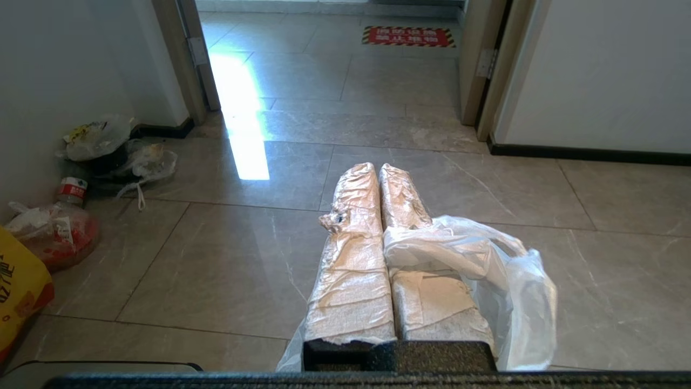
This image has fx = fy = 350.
[request] How far does the camera sit from the point at (x=265, y=183)? Give it in cm.
[reply] I'd say 119.1 centimetres.
[request] How far does the camera sit from the point at (x=20, y=182)? Give it in cm.
[reply] I'd say 94.8 centimetres.
[request] How far does the camera sit from the point at (x=337, y=56)? Give it in cm.
[reply] I'd say 212.9 centimetres.
